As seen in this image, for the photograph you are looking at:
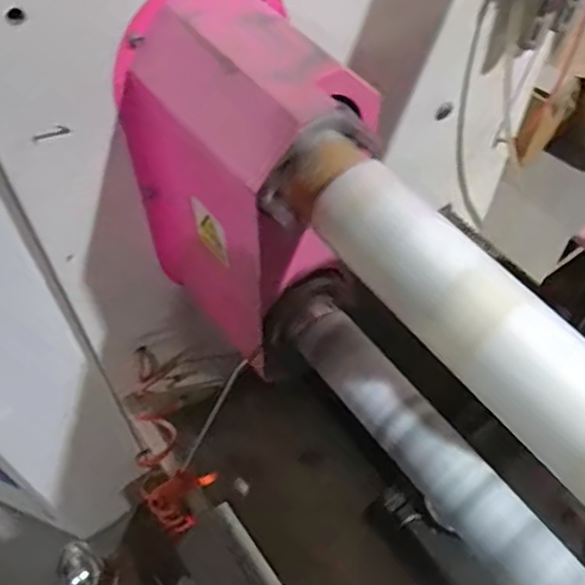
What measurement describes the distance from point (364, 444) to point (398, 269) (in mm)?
611

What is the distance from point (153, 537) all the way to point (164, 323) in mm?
626

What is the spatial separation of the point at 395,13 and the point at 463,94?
29.9 centimetres

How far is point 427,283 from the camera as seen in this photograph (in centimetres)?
48.6

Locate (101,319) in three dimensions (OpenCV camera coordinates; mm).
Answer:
(-265, 37, 904)

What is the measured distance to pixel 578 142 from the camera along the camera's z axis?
2.05m

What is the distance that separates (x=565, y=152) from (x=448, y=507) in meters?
1.79

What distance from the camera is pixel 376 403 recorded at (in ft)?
2.32

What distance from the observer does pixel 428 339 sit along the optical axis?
0.48 meters

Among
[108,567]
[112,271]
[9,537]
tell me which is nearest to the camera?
[112,271]

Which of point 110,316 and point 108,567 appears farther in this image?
point 108,567

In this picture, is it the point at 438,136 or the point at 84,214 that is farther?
the point at 438,136

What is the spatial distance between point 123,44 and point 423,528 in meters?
0.66

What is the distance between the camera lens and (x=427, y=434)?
0.69m

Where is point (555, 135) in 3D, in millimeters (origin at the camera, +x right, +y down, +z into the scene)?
(905, -538, 2072)

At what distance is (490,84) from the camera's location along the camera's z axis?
1092mm

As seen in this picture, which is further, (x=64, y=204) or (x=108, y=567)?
(x=108, y=567)

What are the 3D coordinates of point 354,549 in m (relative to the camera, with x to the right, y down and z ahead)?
(0.105, 0.423, 1.036)

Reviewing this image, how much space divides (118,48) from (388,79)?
432mm

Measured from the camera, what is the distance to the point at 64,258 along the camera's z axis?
0.76m

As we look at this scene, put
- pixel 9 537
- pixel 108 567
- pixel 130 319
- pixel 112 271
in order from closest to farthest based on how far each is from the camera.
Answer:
pixel 112 271 → pixel 130 319 → pixel 108 567 → pixel 9 537

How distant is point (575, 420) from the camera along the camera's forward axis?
0.41 m

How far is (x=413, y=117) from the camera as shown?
1.02m
